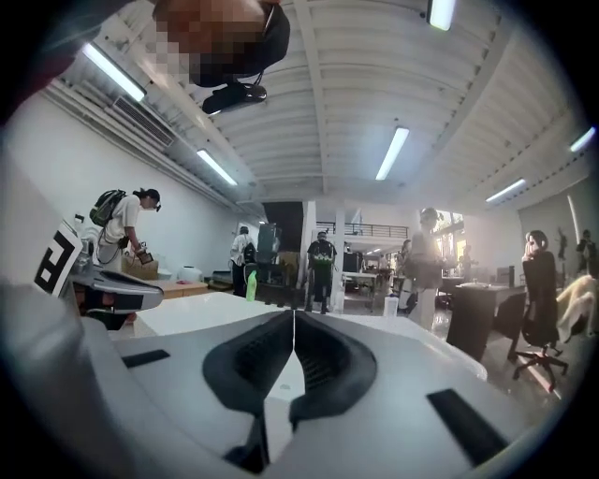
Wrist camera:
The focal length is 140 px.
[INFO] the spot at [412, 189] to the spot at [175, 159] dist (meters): 5.45
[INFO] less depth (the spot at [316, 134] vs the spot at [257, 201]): spot at [316, 134]
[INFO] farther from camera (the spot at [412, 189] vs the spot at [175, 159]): spot at [412, 189]
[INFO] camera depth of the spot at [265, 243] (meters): 3.80
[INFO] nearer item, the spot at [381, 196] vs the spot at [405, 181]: spot at [405, 181]
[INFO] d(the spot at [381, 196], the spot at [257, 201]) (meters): 3.36
